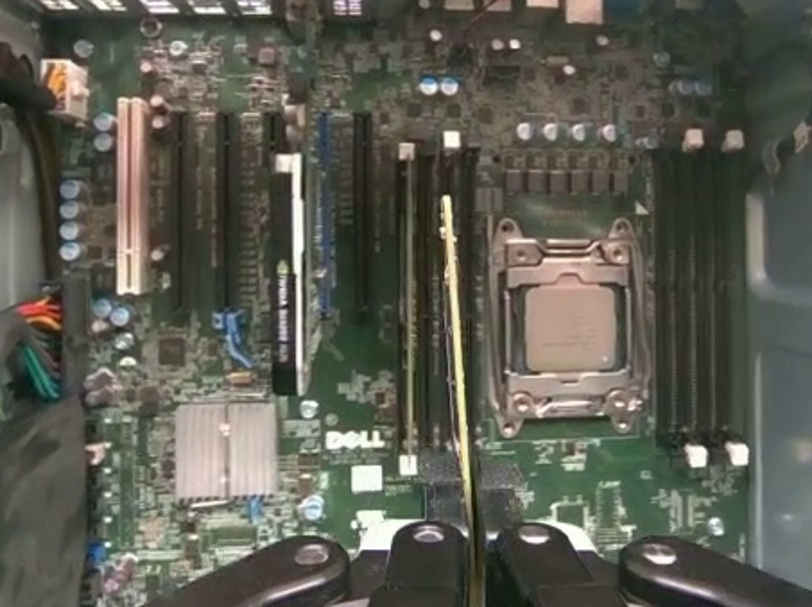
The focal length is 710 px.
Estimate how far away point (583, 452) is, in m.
0.338
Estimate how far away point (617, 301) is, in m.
0.337
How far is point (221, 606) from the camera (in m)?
0.090
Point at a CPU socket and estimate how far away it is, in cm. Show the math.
Location: (565, 357)
Endpoints: (568, 240), (568, 418)
Size in the image = 418 - 240 = 178 px
Physical size ≈ 8.3 cm
Depth = focal length × physical size / size in the image = 710 × 8.3 / 178 = 33.1 cm
